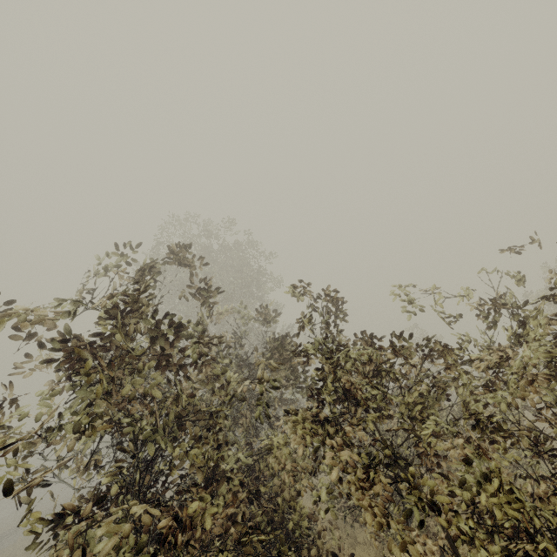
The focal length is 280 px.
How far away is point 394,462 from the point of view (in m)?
3.49

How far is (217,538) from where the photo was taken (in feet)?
16.4

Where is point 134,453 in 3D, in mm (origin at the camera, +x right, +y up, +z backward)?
(-1650, -2008, -3189)

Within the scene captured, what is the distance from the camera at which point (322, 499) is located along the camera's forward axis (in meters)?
3.38

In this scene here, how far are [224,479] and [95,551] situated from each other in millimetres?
1648

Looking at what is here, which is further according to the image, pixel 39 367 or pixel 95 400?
pixel 39 367

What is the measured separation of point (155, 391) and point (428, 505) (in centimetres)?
310

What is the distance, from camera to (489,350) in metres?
3.99

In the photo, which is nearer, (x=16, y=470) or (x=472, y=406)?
(x=16, y=470)

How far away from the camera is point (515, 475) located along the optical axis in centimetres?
363

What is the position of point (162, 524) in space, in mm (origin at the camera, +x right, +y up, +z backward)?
(-957, -2024, -2293)

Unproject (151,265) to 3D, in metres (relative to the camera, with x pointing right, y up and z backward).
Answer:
(-2.06, 0.21, -4.54)

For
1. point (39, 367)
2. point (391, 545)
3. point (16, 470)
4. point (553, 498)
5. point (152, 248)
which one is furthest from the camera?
point (152, 248)

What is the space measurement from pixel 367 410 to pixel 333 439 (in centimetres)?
72

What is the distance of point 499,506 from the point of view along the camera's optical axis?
2.25 meters

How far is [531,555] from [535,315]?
7.83 ft

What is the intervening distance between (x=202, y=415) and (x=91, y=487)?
141cm

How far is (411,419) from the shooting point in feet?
11.0

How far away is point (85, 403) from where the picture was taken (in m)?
3.02

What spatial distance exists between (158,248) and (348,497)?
53.3 feet

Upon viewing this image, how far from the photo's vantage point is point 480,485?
2.44 metres

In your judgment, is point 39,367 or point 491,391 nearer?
point 491,391

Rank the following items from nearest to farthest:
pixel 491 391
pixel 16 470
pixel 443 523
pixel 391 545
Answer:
pixel 391 545 < pixel 443 523 < pixel 16 470 < pixel 491 391
